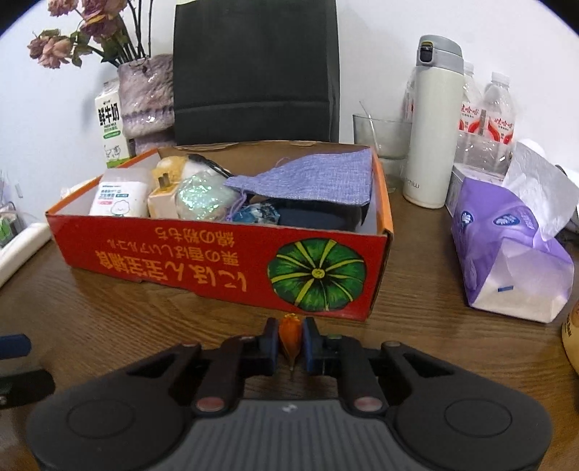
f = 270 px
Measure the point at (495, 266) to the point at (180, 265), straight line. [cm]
22.2
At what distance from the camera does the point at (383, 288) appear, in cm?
20.1
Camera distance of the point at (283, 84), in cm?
29.6
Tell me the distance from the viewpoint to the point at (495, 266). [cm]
15.0
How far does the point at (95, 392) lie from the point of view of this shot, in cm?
5.0
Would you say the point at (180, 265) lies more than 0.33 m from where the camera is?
No.
